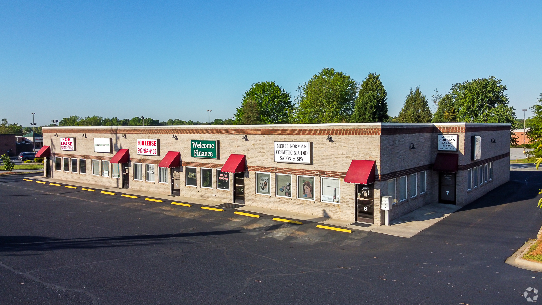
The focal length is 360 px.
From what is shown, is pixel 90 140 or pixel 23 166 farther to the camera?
pixel 23 166

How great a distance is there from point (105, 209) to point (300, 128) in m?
13.7

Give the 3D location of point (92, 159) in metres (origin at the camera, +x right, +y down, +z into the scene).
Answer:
(-17.16, 0.70, 34.81)

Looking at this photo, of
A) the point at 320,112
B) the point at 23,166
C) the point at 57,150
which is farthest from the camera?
the point at 320,112

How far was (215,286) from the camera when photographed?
11234 millimetres

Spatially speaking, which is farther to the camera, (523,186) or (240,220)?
(523,186)

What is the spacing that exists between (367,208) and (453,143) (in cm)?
891

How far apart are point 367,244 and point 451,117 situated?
6318 centimetres

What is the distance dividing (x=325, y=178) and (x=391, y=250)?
22.0 feet

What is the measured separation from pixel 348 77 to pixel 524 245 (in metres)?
61.9

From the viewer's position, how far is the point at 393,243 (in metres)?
16.1

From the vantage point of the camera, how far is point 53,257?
1431 cm

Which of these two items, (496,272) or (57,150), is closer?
(496,272)

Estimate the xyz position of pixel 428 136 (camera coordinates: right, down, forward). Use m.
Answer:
(10.49, -1.07, 24.16)

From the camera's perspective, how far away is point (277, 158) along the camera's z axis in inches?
888

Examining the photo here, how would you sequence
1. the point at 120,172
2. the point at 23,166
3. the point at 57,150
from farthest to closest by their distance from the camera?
the point at 23,166
the point at 57,150
the point at 120,172

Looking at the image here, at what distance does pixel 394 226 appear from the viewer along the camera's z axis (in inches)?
745

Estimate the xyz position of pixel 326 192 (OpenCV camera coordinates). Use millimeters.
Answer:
(3196, 2311, 21047)

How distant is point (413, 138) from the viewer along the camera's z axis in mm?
22141

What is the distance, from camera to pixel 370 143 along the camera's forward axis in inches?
760

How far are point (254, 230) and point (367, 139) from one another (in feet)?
25.1

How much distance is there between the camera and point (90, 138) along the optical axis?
34781 mm

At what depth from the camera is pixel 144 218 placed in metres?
21.2
